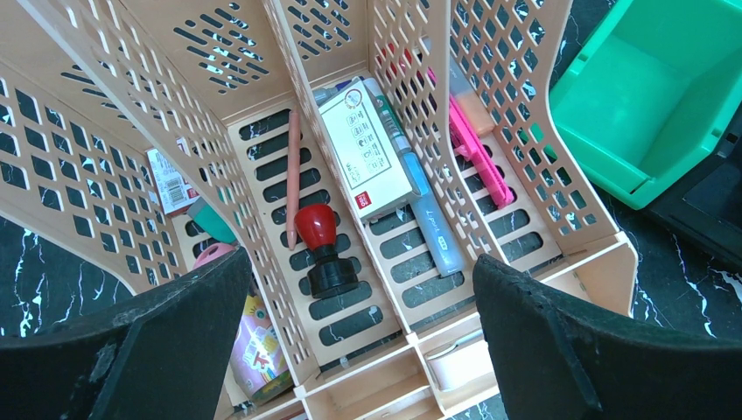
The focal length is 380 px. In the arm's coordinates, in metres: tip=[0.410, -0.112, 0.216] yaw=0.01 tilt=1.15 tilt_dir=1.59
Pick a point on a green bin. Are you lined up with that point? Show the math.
Green bin: at (647, 89)
Spot straight below the gripper: (367, 292)
Gap right in the image ≈ 0.284 m
Gap up in the image ≈ 0.199 m
Image right, in the arm's axes = (cos(yaw), sin(yaw)) = (cos(0.01), sin(0.01)) = (1.000, 0.010)
Image up, in the arm's axes = (-sin(yaw), cos(yaw)) = (-0.010, 1.000)
Move = gap right × image right + gap up × image up = 0.284 × (1.000, 0.010) + 0.199 × (-0.010, 1.000) = (0.282, 0.202) m
Target = tip + move = (0.410, -0.112) + (0.282, 0.202) = (0.692, 0.090) m
Length of the move = √(0.282² + 0.202²) = 0.347 m
Lined up (within 0.02 m)? 0.347 ≥ 0.02, so no
